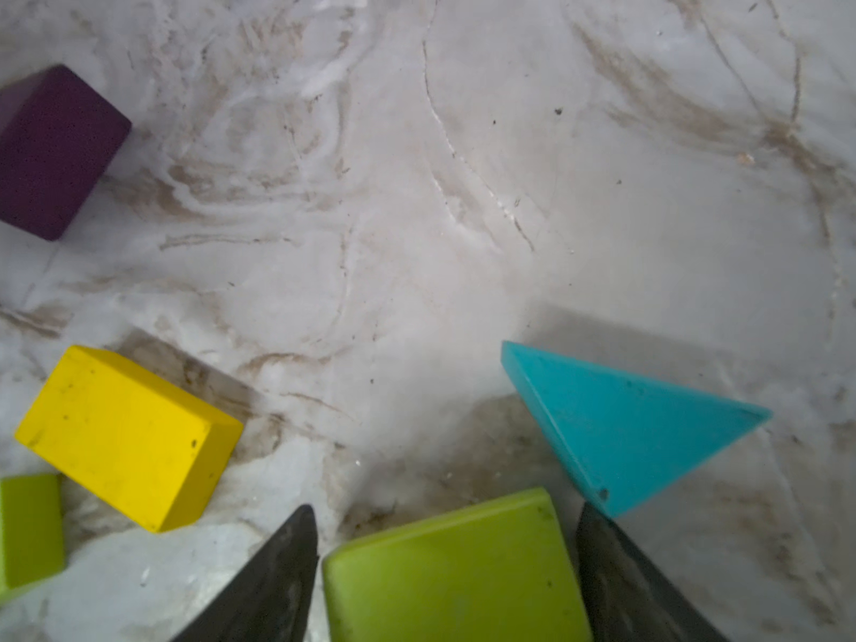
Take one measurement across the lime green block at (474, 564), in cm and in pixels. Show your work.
Actual span: about 5.8 cm
Edges: (323, 564), (573, 564)
Apparent span = 573 - 323 = 250 px
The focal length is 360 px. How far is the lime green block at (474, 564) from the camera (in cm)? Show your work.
Depth = focal length * actual span / apparent span = 360 * 5.8 / 250 = 8.4 cm
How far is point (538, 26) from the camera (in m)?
0.146
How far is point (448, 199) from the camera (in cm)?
13.0
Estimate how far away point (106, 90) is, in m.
0.167
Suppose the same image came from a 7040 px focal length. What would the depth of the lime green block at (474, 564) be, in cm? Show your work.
Depth = focal length * actual span / apparent span = 7040 * 5.8 / 250 = 163.3 cm
